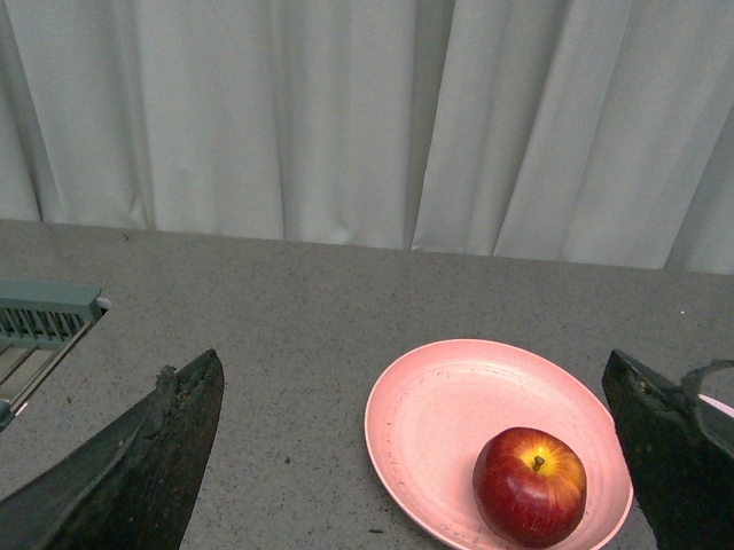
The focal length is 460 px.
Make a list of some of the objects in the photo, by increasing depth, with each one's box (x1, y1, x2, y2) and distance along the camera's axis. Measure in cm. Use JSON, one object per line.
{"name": "red apple", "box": [473, 427, 587, 548], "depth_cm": 30.2}
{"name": "pink plate", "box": [365, 339, 632, 550], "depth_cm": 43.4}
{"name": "green plastic dish rack", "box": [0, 278, 106, 432], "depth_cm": 55.9}
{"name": "white curtain", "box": [0, 0, 734, 273], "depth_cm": 58.2}

